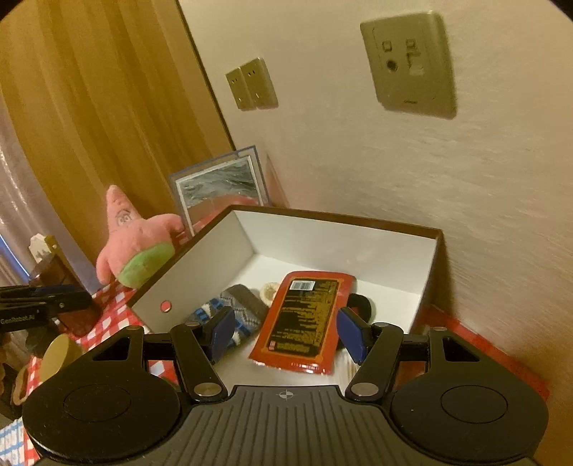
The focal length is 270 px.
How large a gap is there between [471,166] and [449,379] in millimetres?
196

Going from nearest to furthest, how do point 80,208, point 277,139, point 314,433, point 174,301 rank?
point 314,433
point 174,301
point 277,139
point 80,208

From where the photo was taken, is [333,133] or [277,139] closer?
[333,133]

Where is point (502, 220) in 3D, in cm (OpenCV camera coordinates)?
(18.7, -2.3, 17.5)

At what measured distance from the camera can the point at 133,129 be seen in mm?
524

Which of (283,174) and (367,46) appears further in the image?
(283,174)

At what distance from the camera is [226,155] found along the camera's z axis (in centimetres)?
52.3

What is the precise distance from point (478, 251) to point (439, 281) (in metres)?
0.08

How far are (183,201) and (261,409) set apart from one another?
583 mm

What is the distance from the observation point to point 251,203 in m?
0.55

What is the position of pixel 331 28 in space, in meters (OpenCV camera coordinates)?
(0.048, -0.227, 0.206)

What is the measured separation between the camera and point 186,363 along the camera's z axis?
0.07 metres

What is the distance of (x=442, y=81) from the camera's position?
0.503 feet

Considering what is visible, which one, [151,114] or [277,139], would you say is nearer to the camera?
[277,139]

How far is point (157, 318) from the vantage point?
1.223 feet

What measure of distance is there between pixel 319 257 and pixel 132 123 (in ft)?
1.75

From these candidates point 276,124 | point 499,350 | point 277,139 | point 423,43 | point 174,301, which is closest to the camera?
point 423,43

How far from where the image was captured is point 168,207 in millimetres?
656

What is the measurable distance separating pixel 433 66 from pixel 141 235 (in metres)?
0.57

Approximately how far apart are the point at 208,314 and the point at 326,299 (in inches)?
6.87

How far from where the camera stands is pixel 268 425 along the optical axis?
4.9 centimetres

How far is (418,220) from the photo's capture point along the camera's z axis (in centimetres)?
27.6

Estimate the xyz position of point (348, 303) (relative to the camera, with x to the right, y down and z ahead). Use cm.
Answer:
(8.5, 7.5, 34.9)
